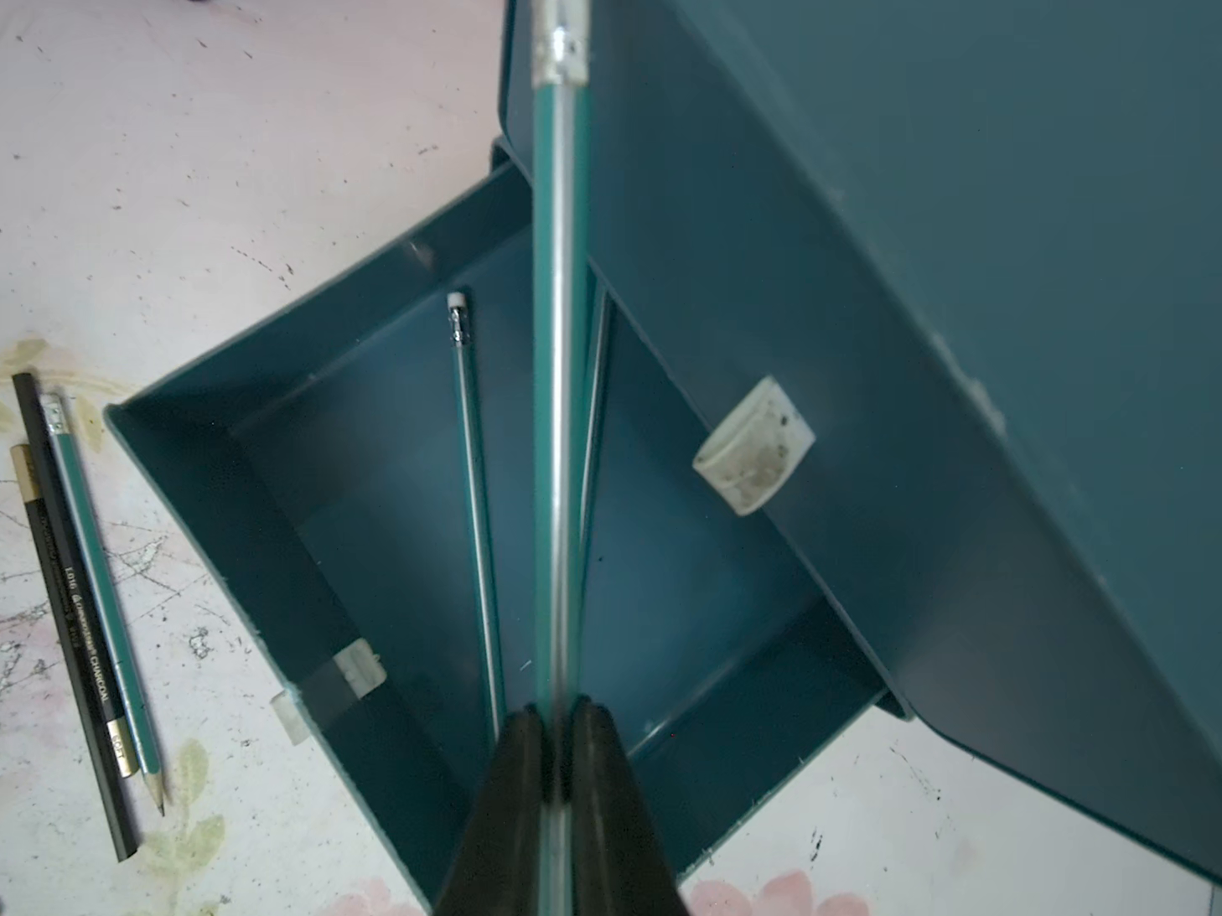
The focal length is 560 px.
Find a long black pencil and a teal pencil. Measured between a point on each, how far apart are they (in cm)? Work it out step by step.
Long black pencil: at (90, 697), depth ~ 25.0 cm
Teal pencil: at (68, 460), depth ~ 25.7 cm
Difference in the image plane ~ 9.9 cm
Depth difference = 25.7 - 25.0 = 0.7 cm
Distance = sqrt(difference in the image plane**2 + depth difference**2) = sqrt(9.9**2 + 0.7**2) = 9.9 cm
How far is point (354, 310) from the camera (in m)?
0.183
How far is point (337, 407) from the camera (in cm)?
21.1
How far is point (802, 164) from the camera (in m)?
0.077
